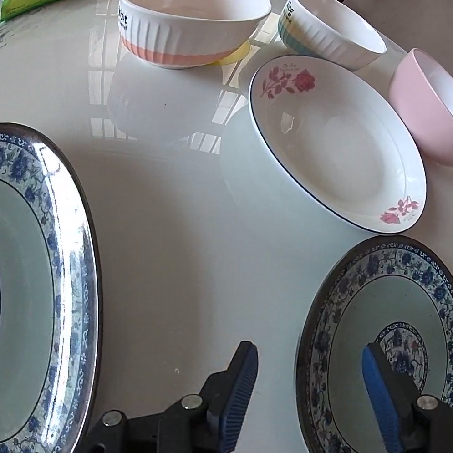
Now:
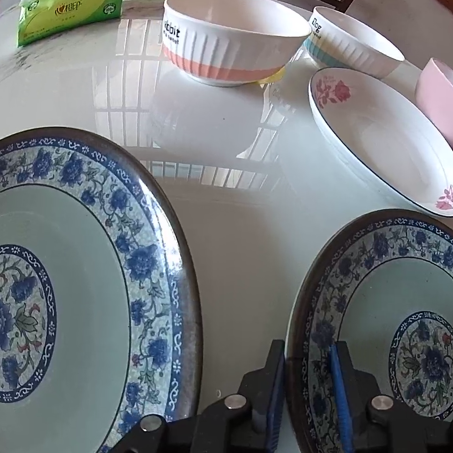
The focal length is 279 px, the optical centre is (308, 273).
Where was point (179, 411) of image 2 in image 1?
[83, 397]
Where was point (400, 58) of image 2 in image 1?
[381, 50]
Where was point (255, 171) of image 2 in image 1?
[185, 166]
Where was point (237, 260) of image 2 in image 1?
[152, 259]
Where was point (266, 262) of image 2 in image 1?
[179, 263]
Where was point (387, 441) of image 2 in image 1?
on the gripper
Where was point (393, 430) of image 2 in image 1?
on the gripper
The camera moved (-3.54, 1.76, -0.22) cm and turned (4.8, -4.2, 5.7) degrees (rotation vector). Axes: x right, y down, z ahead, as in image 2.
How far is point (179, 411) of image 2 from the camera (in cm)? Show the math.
Same point in image 1: (83, 397)
Lens distortion: too large to triangulate
Depth by eye ≈ 8.6 cm
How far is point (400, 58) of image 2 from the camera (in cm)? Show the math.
Same point in image 1: (381, 50)
Lens distortion: too large to triangulate
Depth by eye ≈ 23.5 cm
